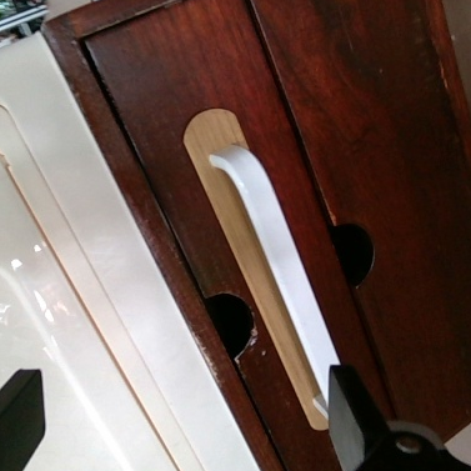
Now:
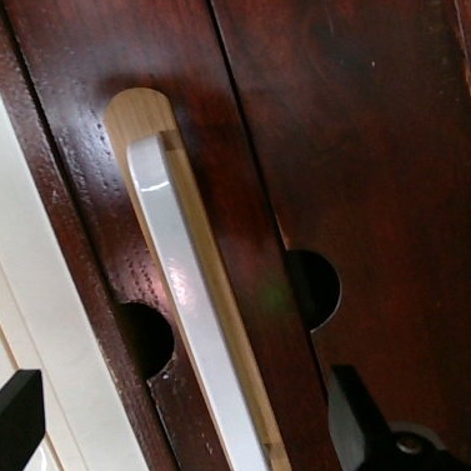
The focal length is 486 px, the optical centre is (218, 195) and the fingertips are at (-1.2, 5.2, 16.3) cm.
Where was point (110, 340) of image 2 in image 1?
[203, 331]
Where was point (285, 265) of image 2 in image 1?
[331, 238]
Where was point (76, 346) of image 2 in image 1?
[174, 343]
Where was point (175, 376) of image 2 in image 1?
[257, 349]
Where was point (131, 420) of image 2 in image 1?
[225, 396]
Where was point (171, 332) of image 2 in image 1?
[250, 313]
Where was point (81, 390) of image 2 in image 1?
[181, 381]
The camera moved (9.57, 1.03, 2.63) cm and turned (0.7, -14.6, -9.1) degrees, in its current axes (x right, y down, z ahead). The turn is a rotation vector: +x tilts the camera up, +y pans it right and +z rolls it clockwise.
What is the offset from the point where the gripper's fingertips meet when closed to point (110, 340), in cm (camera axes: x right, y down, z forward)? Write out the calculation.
Match in image 1: (203, 331)
Lens distortion: small
Without the rotation = (203, 331) rotated by (-0.7, 14.6, 9.1) degrees = (306, 346)
Disparity in x = 306 - 110 = 196 px
Pixels from centre = 306 - 218 = 88 px
Depth = (focal length * move right - pixels from centre * move ahead) / disparity = (486 * 9.57 - 88 * 2.63) / 196 = (4651.02 - 231.44) / 196 = 4419.58 / 196 = 22.5 cm
Right of the camera = (x - centre x) * depth / focal length = (110 - 218) * 22.5 / 486 = -5.0 cm
Down from the camera = (y - centre y) * depth / focal length = (340 - 195) * 22.5 / 486 = 6.7 cm
Offset = (right, down, depth) - fingertips = (-5.0, 6.7, 22.5) - (-1.2, 5.2, 16.3) = (-3.8, 1.5, 6.2) cm
Would closing now pinch that exact spot? no
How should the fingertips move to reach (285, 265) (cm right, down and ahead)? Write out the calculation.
Match in image 1: (331, 238)
Lens distortion: small
Without the rotation = (331, 238) rotated by (-0.7, 14.6, 9.1) degrees = (463, 278)
Disparity in x = 463 - 285 = 178 px
Pixels from centre = 463 - 218 = 245 px
Depth = (focal length * move right - pixels from centre * move ahead) / disparity = (486 * 9.57 - 245 * 2.63) / 178 = (4651.02 - 644.35) / 178 = 4006.67 / 178 = 22.5 cm
Right of the camera = (x - centre x) * depth / focal length = (285 - 218) * 22.5 / 486 = 3.1 cm
Down from the camera = (y - centre y) * depth / focal length = (265 - 195) * 22.5 / 486 = 3.2 cm
Offset = (right, down, depth) - fingertips = (3.1, 3.2, 22.5) - (-1.2, 5.2, 16.3) = (4.3, -2.0, 6.2) cm
Would closing now pinch that exact spot? no
